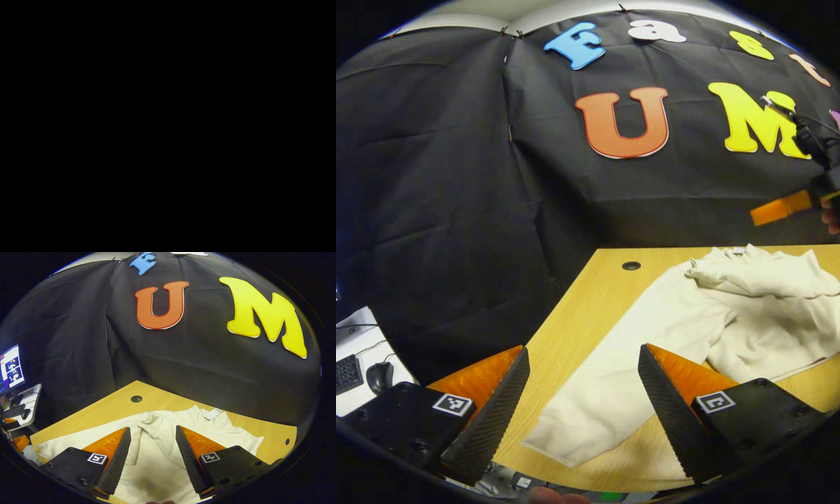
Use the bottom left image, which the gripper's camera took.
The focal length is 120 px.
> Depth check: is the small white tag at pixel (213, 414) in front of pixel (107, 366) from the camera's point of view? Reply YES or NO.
YES
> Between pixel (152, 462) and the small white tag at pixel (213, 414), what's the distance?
Somewhere around 0.309 metres.
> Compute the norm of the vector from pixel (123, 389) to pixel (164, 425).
Looks like 0.339 metres.
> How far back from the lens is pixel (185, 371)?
The camera is 0.475 metres from pixel (185, 371).
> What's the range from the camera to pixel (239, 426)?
Close to 0.345 metres.
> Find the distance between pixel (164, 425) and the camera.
The camera is 0.353 metres from pixel (164, 425).
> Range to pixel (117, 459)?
It's roughly 0.068 metres from the lens.
